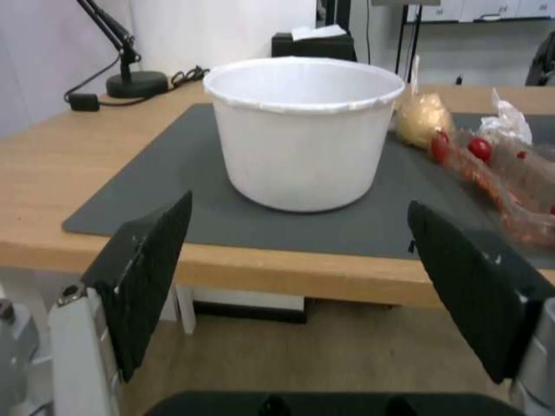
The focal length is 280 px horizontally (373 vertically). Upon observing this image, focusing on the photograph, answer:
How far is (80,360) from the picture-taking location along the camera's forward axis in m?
0.063

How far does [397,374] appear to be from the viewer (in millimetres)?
1085

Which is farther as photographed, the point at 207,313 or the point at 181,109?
the point at 207,313

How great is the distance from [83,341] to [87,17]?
996 mm

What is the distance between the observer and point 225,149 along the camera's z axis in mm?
317

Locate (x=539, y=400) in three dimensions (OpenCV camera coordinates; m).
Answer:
(0.064, 0.035, 0.069)

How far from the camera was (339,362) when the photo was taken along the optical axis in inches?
44.51

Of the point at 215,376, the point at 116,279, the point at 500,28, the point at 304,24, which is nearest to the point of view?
the point at 116,279

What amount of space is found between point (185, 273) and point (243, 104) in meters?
0.136

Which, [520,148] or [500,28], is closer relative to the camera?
[520,148]

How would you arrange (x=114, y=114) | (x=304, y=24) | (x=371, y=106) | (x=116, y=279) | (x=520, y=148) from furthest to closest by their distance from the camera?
(x=304, y=24) → (x=114, y=114) → (x=520, y=148) → (x=371, y=106) → (x=116, y=279)

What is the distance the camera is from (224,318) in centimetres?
129.0

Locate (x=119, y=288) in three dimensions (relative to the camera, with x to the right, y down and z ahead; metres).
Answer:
(-0.044, 0.016, 0.077)

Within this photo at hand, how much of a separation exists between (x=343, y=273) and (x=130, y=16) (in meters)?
0.875

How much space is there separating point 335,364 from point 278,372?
22.9 centimetres

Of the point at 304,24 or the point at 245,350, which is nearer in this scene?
the point at 304,24

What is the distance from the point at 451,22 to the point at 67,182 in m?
3.191

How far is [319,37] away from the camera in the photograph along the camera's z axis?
2.180 feet

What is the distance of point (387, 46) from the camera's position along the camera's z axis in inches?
110.53

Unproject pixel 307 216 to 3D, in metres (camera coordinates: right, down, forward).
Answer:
(0.032, 0.006, 0.319)

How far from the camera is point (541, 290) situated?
2.82 inches

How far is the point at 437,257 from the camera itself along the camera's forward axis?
10.3cm

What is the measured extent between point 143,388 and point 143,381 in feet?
0.083
